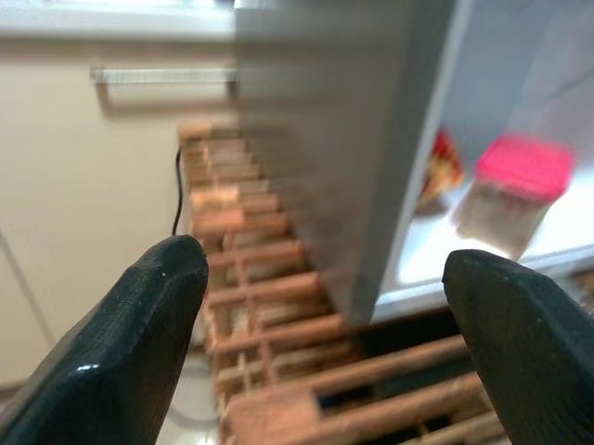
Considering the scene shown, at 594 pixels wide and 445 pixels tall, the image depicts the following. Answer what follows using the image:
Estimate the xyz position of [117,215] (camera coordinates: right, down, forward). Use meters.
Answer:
(-0.305, -0.016, 0.622)

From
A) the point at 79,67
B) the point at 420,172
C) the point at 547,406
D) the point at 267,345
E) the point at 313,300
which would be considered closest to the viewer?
the point at 547,406

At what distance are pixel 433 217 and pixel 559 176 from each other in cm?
9.9

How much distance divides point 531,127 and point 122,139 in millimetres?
575

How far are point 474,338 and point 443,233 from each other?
25.0 cm

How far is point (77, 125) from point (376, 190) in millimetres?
495

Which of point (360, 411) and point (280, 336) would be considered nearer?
point (360, 411)

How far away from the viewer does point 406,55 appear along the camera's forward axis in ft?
0.536

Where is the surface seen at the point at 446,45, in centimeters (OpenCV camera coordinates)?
(6.6, -8.1, 16.7)

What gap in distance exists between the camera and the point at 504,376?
7.5cm

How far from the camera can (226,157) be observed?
51.3cm

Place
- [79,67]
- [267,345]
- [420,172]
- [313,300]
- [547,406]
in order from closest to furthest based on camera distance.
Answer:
[547,406] → [420,172] → [267,345] → [313,300] → [79,67]

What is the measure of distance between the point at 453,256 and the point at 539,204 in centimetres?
21.9

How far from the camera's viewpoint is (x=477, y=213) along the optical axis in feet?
0.995

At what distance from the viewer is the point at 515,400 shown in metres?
0.071

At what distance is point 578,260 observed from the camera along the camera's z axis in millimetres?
326

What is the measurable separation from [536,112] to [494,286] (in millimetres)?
514

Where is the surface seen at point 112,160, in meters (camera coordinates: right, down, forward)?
(-0.287, -0.099, 0.570)

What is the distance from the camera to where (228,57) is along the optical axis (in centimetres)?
54.0

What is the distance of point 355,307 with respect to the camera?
259 millimetres

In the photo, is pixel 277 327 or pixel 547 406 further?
pixel 277 327

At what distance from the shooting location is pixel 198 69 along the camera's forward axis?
536 millimetres
